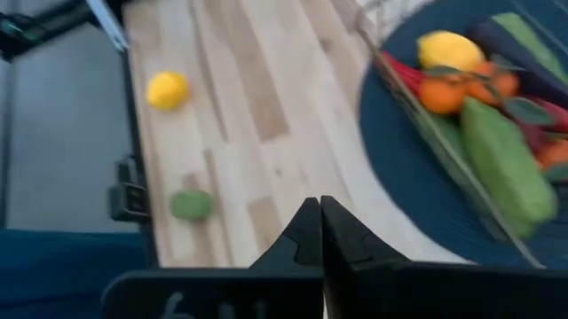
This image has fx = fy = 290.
| real distance the point at x=63, y=81 to the point at x=47, y=100 (cm) | 17.4 |
| real distance the point at x=157, y=154 to the point at x=553, y=76 (cm) | 51.6 |
| real distance the point at x=422, y=215 to the point at x=95, y=143 (cm) | 199.7 |
